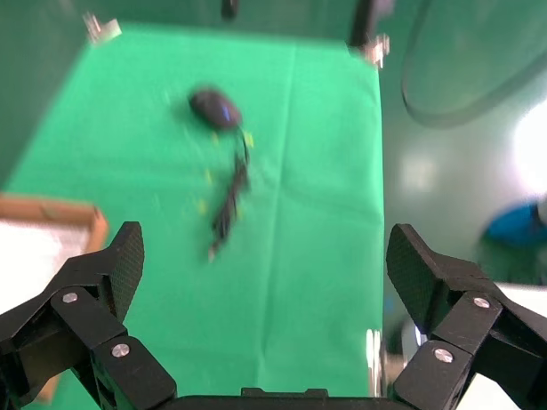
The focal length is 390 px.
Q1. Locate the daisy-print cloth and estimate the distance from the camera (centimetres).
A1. I don't see the daisy-print cloth anywhere in the frame.

Q2. Does the photo show a mouse?
A2. yep

